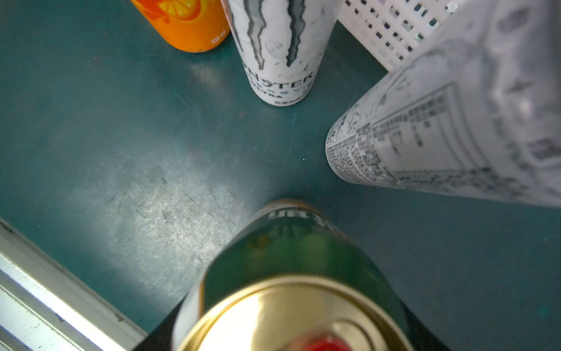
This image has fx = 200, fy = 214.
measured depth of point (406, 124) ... 7 cm
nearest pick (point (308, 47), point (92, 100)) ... point (308, 47)
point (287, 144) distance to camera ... 17 cm
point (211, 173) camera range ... 17 cm
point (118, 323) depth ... 16 cm
